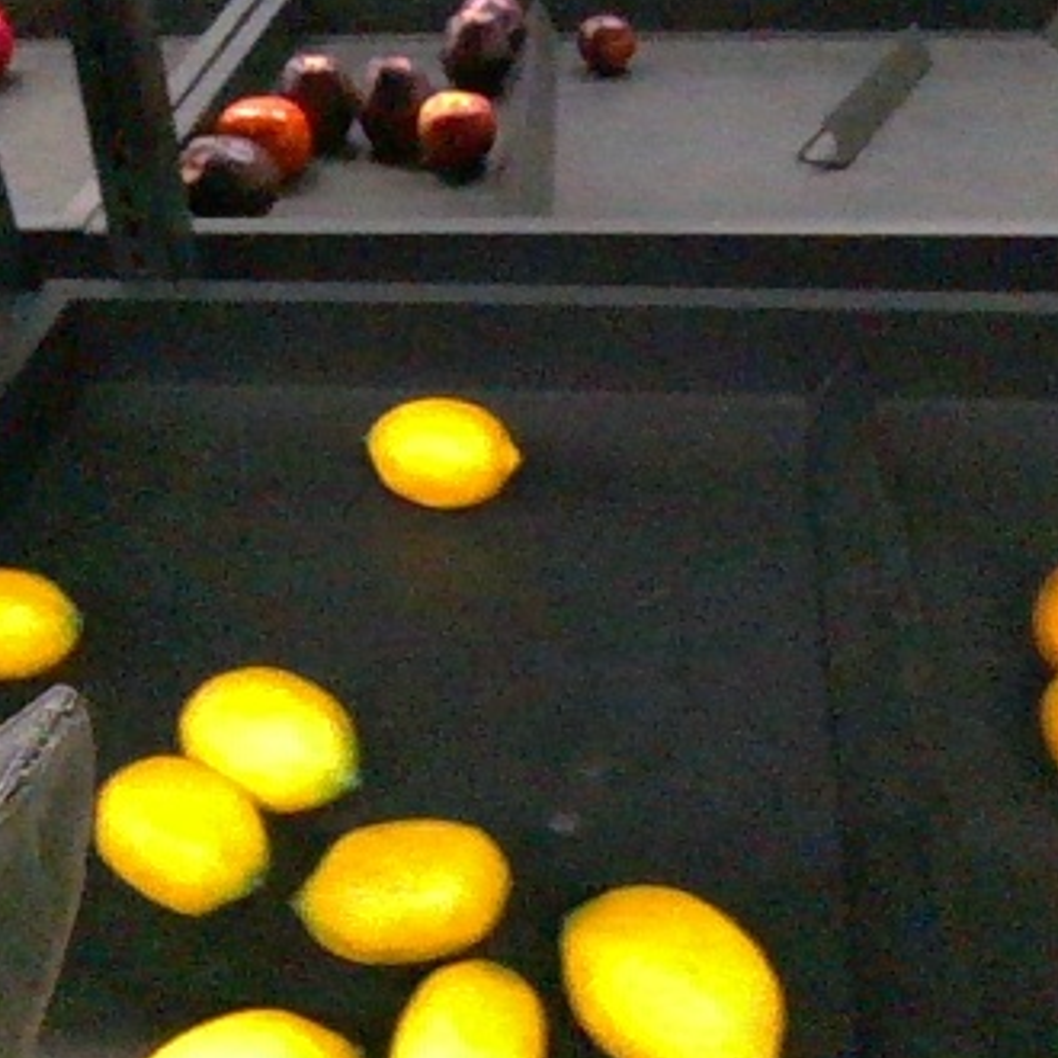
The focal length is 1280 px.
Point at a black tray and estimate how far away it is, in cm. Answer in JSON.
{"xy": [719, 658], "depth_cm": 68.0}
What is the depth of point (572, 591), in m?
0.729
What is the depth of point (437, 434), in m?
0.774
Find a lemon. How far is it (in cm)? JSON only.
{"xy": [671, 985], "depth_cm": 46.2}
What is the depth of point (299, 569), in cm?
74.9
